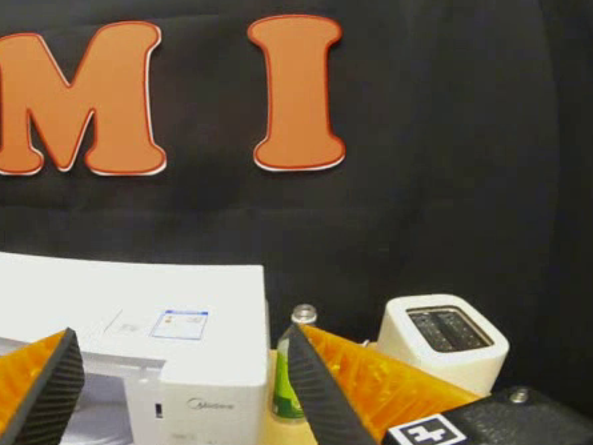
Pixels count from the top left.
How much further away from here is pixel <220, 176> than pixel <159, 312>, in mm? 311
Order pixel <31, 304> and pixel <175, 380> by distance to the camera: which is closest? pixel <175, 380>
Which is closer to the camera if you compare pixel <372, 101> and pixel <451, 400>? pixel <451, 400>
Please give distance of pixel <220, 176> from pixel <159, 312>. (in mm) 362
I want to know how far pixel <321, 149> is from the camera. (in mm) 703
